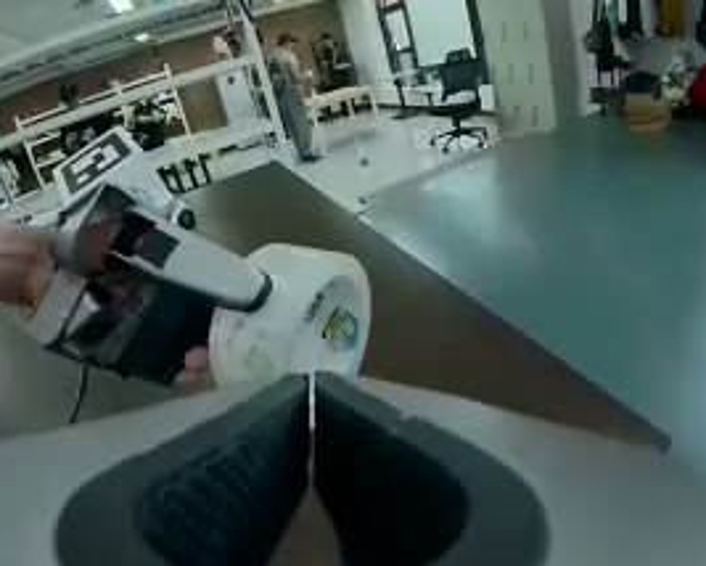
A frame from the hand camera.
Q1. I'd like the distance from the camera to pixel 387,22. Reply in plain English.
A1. The camera is separated from pixel 387,22 by 455 centimeters.

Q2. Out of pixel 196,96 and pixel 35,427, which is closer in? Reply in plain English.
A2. Looking at pixel 196,96 and pixel 35,427, what sits nearer the lens is pixel 35,427.

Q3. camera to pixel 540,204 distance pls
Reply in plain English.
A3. The distance from the camera to pixel 540,204 is 220 centimeters.

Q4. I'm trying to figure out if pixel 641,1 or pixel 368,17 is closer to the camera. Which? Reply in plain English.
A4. Between pixel 368,17 and pixel 641,1, the nearer to the camera turns out to be pixel 641,1.

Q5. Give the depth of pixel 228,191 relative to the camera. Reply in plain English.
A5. From the viewpoint of this photo, pixel 228,191 is 105 centimeters away.

